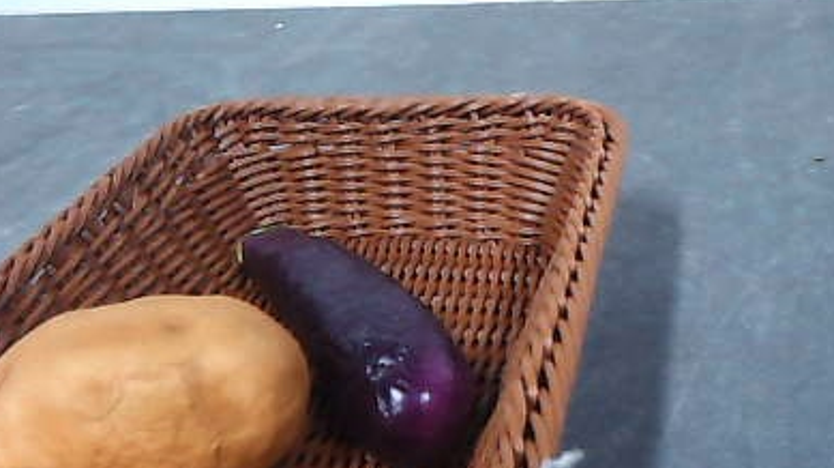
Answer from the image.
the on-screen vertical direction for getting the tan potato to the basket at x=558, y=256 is up
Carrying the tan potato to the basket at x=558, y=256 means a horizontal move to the right in the frame.
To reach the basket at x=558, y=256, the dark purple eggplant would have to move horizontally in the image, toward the right.
